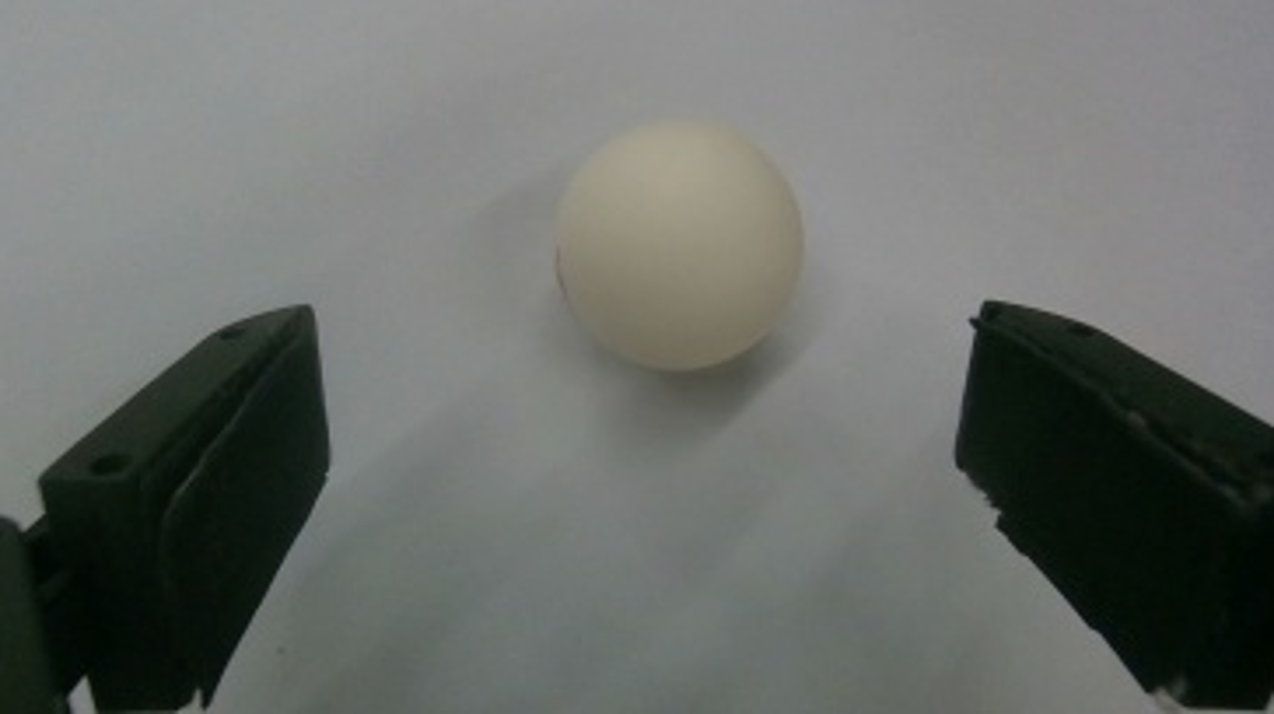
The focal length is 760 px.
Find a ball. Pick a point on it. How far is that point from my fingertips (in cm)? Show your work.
Where the fingertips would meet: at (632, 344), depth ≈ 11.4 cm
Ball: at (677, 243), depth ≈ 10.9 cm
Ahead = object depth - fingertip depth = 10.9 - 11.4 = -0.5 cm
Right of the fingertips ≈ 0.6 cm
Down from the fingertips ≈ -1.5 cm
Distance = √(ahead² + right² + down²) = √((-0.5)² + 0.6² + (-1.5)²) = 1.7 cm
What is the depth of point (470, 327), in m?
0.136
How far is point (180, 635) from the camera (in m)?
0.064
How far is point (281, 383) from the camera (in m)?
0.080
